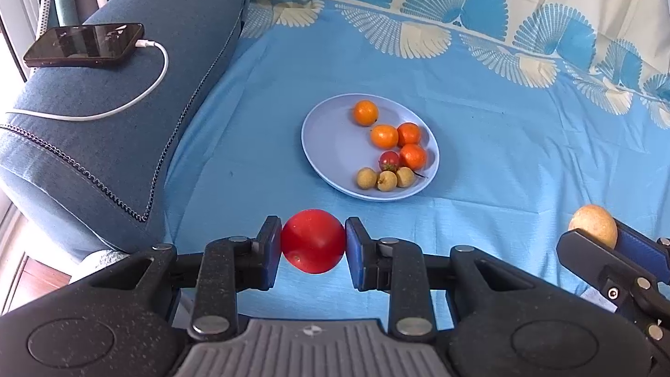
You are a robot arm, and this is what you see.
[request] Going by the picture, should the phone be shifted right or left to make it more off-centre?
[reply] Left.
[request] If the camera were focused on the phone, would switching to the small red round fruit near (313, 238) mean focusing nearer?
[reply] Yes.
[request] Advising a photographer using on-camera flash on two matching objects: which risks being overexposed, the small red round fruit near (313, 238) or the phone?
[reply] The small red round fruit.
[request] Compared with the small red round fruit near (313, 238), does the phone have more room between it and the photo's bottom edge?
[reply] Yes.
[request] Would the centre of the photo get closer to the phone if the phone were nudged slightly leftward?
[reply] No.
